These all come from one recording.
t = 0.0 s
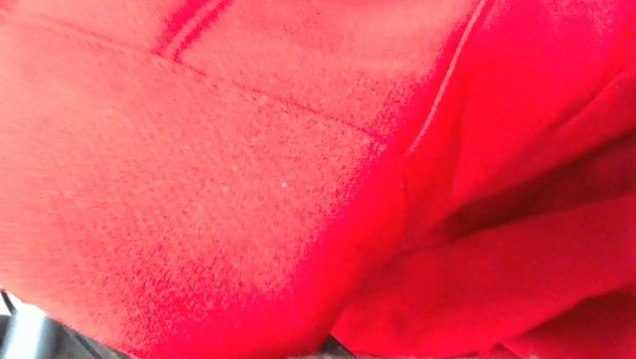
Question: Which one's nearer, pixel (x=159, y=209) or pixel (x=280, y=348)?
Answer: pixel (x=280, y=348)

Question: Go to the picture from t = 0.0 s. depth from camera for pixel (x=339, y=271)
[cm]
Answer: around 9.7 cm

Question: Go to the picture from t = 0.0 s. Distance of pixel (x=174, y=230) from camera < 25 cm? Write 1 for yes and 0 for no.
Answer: 1

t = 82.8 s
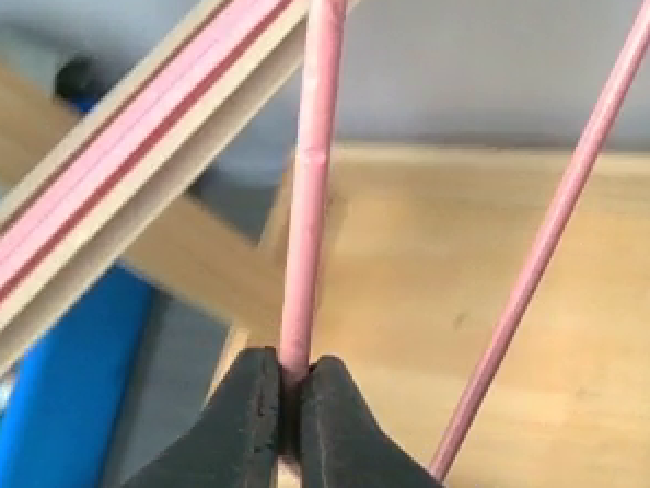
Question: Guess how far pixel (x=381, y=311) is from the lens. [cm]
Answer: around 63.4 cm

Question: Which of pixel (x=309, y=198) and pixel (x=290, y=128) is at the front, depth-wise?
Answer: pixel (x=309, y=198)

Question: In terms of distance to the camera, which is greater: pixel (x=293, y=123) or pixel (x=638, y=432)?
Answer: pixel (x=293, y=123)

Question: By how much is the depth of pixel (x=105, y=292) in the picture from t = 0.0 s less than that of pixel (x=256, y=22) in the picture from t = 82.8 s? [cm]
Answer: 16.6 cm

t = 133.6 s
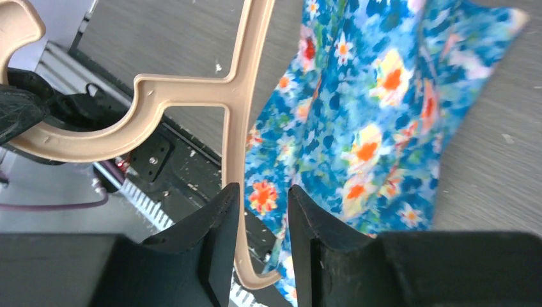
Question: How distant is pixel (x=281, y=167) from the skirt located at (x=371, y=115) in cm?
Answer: around 14.7 cm

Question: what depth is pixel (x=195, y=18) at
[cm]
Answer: around 40.9 cm

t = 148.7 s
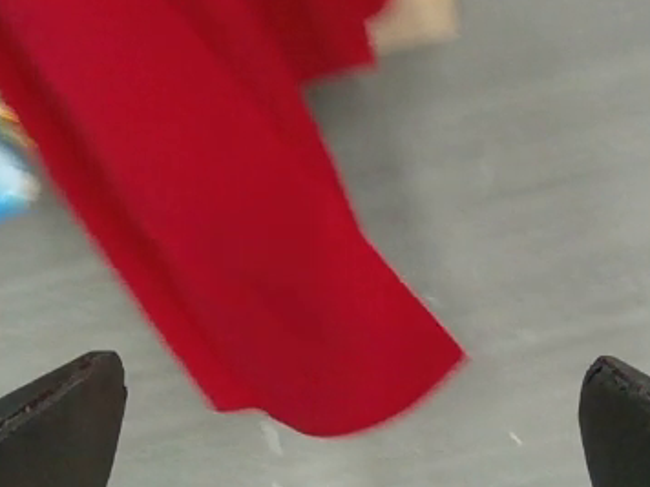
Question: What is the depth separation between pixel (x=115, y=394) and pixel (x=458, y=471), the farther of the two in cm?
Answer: around 23.3 cm

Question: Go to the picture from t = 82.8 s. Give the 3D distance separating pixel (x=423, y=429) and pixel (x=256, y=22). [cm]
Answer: around 37.4 cm

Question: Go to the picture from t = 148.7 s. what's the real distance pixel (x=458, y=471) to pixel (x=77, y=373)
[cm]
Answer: around 28.5 cm

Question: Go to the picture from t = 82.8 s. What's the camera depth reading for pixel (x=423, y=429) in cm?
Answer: around 58.5 cm

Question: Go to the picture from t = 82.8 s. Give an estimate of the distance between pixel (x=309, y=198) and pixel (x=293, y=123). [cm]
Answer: around 53.5 cm

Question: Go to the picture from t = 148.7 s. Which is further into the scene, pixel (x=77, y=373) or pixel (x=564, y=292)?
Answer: pixel (x=564, y=292)

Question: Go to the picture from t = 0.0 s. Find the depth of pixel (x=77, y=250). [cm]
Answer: around 10.7 cm

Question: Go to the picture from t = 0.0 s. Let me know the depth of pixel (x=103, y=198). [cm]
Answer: around 11.4 cm

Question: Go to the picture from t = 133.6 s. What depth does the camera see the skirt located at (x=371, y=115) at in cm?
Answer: around 20.3 cm

